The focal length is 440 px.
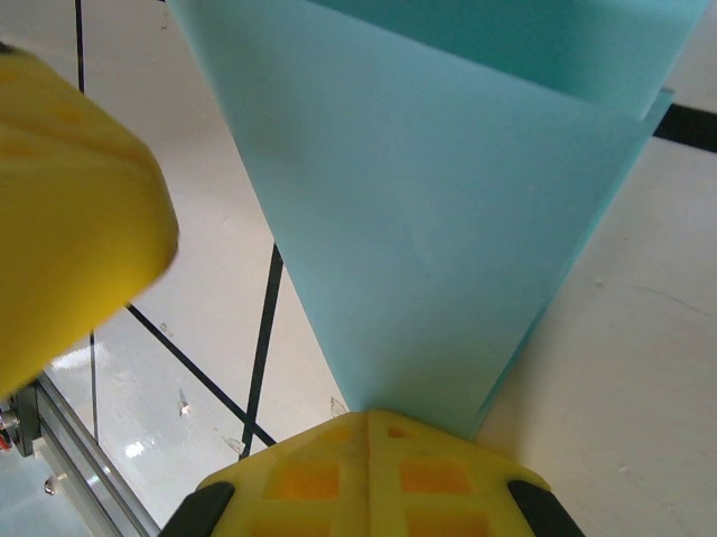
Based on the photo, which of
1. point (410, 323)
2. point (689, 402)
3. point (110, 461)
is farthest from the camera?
point (110, 461)

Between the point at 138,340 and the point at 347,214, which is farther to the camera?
the point at 138,340

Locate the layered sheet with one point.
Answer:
(448, 201)

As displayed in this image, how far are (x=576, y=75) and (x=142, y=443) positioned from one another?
19.2cm

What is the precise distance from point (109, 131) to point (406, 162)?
0.043 metres

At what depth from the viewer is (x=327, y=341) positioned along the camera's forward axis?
0.096m

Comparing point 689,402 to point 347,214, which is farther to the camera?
point 347,214

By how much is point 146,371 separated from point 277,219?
99 mm

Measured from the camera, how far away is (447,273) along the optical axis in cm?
7.2

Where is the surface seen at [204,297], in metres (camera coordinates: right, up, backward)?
(-0.043, -0.007, -0.125)

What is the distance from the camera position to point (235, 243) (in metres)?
0.110

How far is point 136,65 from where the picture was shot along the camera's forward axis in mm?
120

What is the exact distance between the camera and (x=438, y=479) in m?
0.069

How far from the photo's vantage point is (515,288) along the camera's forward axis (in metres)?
0.066

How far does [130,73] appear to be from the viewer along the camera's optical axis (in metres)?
0.123

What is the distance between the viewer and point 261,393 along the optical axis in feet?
0.385

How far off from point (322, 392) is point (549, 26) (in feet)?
0.268

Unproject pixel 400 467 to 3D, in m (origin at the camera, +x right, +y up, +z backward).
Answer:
(0.007, -0.030, -0.069)
